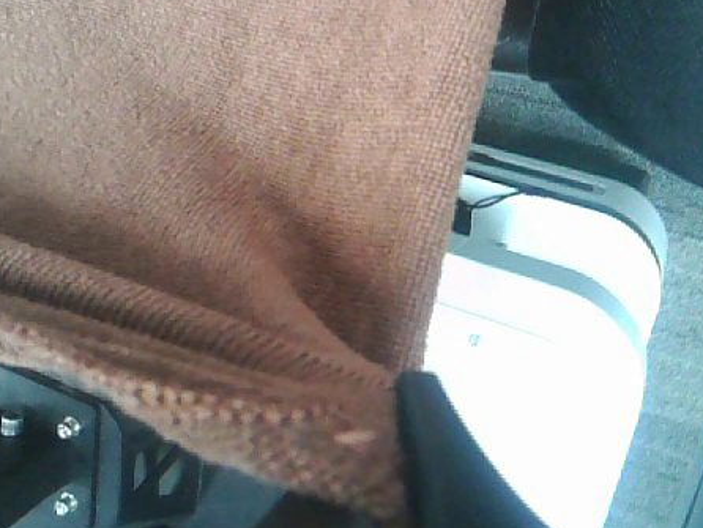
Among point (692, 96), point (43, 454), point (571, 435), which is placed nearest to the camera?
point (692, 96)

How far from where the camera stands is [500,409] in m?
0.503

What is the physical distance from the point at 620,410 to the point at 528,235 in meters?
0.215

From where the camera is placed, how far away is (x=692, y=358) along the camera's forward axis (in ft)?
3.629

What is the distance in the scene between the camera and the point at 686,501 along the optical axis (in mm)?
252

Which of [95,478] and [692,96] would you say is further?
[95,478]

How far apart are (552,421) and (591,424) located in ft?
0.080

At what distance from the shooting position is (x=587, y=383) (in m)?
0.491

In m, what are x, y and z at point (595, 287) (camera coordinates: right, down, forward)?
(0.161, 0.016, 0.517)

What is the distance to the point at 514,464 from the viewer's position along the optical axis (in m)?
0.509

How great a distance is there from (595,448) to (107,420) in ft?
1.002

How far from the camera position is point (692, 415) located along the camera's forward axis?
3.730ft

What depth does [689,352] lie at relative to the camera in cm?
110.4

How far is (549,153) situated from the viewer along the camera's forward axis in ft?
3.304

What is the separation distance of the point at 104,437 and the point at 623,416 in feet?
1.047

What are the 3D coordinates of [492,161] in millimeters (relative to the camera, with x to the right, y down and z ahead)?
(148, -107, 815)

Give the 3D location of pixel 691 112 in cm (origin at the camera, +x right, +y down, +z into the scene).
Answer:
(10.4, -4.7, 23.7)

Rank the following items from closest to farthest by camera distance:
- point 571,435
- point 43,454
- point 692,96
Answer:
point 692,96 < point 43,454 < point 571,435

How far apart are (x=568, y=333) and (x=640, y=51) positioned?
0.281m

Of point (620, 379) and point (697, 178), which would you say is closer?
point (697, 178)

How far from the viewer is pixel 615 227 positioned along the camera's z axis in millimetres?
678

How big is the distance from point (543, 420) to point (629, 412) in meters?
0.057

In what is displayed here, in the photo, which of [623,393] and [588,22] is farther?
[623,393]
